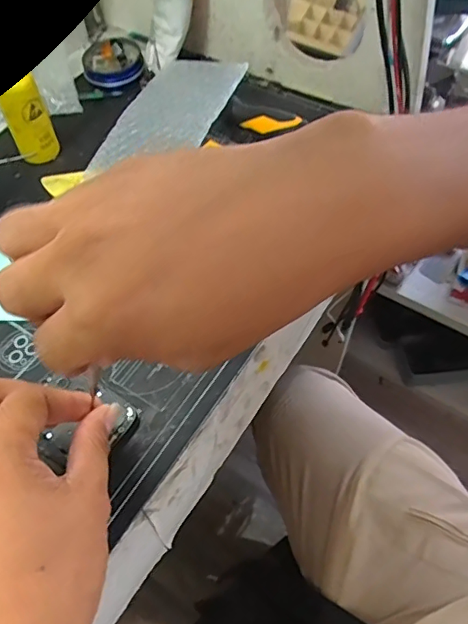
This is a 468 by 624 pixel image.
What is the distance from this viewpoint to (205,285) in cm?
16.5

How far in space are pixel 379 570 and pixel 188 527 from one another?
0.641 m

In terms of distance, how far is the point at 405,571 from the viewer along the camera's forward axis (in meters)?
0.446

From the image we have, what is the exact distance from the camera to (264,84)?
0.515 metres

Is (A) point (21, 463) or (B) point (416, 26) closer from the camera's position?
(A) point (21, 463)

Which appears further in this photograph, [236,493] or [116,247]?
[236,493]

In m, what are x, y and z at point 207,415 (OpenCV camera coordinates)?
(-0.018, 0.069, 0.332)

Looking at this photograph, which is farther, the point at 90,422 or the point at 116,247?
the point at 90,422

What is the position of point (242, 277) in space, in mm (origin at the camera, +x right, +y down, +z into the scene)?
(3, -11, 166)

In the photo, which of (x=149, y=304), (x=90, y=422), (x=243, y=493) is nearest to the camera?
(x=149, y=304)

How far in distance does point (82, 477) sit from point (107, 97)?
0.399 meters

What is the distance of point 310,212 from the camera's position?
169 millimetres

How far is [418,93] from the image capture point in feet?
1.463

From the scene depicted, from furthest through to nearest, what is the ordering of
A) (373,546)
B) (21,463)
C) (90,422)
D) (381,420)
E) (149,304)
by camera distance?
(381,420) > (373,546) > (90,422) > (21,463) > (149,304)

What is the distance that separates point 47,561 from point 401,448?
41.1 centimetres

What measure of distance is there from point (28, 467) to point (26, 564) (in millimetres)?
39

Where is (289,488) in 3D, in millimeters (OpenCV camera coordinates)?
(62, 198, 557)

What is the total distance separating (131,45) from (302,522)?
533 mm

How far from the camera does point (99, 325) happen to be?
168mm

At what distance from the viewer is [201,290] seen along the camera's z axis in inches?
6.49

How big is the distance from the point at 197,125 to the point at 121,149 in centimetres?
7.0

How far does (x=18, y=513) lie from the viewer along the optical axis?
208mm

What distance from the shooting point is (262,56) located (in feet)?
1.646
